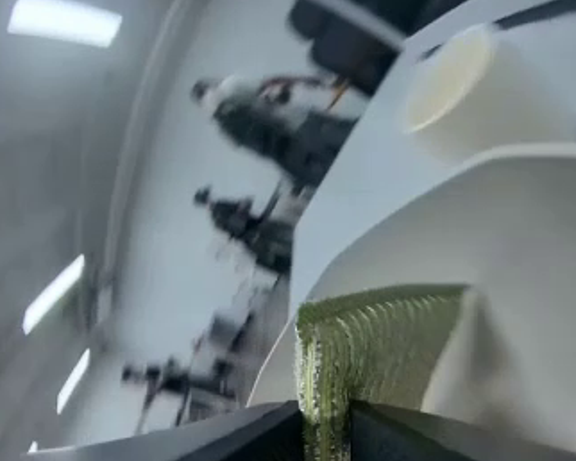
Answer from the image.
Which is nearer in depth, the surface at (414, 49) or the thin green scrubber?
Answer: the thin green scrubber
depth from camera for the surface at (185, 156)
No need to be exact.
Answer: about 3.7 m
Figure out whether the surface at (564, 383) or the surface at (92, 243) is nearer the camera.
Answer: the surface at (564, 383)
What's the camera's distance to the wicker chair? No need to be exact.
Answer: The camera can't see the wicker chair from here.
